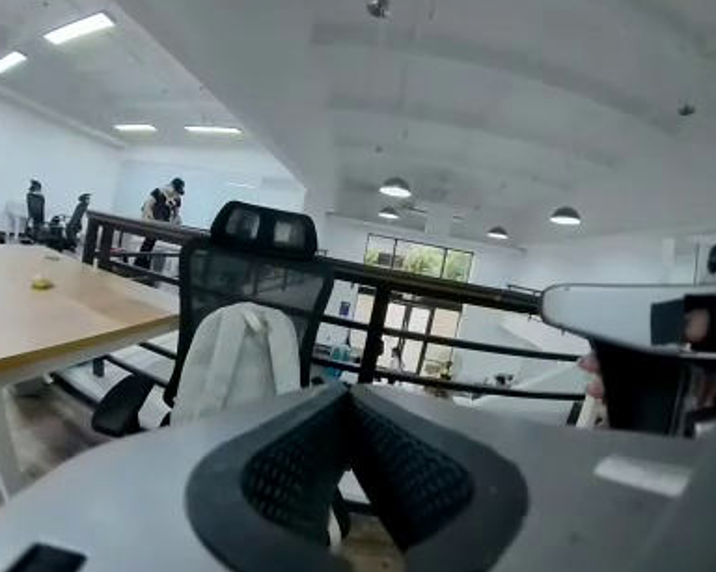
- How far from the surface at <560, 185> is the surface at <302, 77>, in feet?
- 18.8 ft
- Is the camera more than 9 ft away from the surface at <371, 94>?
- yes
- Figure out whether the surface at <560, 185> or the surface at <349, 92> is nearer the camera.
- the surface at <349, 92>
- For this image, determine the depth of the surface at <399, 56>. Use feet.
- 9.6 ft
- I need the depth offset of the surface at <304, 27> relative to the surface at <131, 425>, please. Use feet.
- 6.6 ft
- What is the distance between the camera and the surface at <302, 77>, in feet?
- 9.8 ft
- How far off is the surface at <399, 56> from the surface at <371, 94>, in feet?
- 3.1 ft
